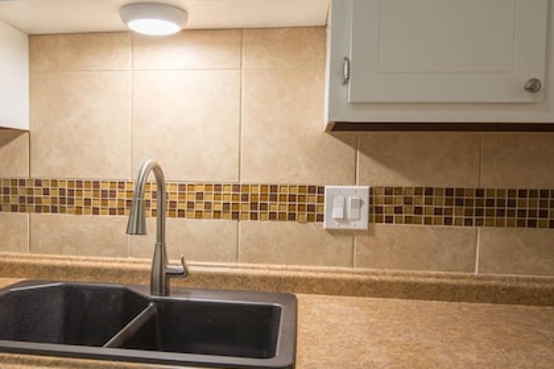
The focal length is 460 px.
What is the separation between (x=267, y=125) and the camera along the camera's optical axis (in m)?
1.30

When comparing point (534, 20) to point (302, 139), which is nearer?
point (534, 20)

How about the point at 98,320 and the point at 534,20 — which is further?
the point at 98,320

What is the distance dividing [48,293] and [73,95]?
57 centimetres

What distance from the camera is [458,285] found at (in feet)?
4.17

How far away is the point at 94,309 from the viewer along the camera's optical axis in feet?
4.08

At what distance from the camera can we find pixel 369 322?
1.06m

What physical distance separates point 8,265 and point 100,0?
0.82 metres

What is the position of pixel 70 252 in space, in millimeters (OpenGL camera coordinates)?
(-622, -204, -1335)

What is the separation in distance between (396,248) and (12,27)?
122 cm

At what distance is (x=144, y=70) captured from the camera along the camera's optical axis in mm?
1308

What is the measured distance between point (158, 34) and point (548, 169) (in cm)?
108

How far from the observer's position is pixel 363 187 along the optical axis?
4.26ft

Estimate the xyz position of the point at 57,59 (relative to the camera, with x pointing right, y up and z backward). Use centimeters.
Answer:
(-65, 37, -132)

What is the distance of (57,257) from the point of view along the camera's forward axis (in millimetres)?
1320

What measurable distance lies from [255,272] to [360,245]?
0.98 feet

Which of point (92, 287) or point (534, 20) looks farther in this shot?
point (92, 287)

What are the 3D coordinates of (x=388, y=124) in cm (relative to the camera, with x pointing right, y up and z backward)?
(25, 14, -110)

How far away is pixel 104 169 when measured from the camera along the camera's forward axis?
133cm

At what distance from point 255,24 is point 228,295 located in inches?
28.7

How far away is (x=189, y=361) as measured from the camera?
77 cm
